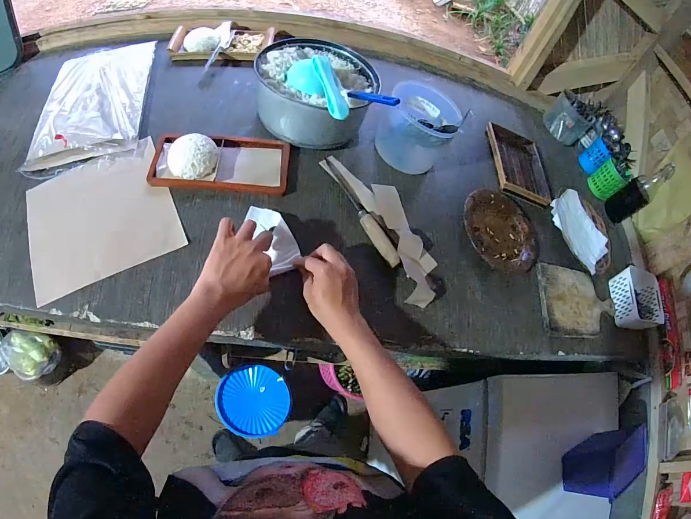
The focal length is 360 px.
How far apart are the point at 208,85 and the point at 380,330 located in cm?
64.7

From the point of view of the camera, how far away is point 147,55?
2.298 feet

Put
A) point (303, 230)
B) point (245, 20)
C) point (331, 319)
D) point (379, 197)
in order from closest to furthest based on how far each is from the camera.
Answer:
point (331, 319) < point (303, 230) < point (379, 197) < point (245, 20)

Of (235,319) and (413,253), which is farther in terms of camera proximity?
(413,253)

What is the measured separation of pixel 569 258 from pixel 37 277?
1.118m

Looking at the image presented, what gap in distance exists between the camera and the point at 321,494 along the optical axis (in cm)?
32.4

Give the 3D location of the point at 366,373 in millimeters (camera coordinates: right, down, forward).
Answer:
(31, 147, 449)

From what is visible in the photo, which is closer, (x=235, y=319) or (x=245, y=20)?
(x=235, y=319)

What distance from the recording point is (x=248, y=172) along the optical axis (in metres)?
0.611

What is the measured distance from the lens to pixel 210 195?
1.913ft

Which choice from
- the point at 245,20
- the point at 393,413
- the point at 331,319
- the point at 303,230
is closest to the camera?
the point at 393,413

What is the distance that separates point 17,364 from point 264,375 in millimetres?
990

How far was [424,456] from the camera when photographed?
1.213 feet

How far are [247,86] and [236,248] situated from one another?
1.595ft

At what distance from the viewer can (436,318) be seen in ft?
1.966

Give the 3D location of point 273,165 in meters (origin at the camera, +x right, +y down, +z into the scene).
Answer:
(-0.127, -0.173, 0.628)

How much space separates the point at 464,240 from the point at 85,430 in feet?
2.245

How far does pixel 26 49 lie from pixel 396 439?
137.4 centimetres

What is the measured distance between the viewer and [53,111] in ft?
1.841

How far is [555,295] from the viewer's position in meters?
0.700

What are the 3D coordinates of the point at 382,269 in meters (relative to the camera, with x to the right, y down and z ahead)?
(0.063, 0.016, 0.603)

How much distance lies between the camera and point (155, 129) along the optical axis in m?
0.614
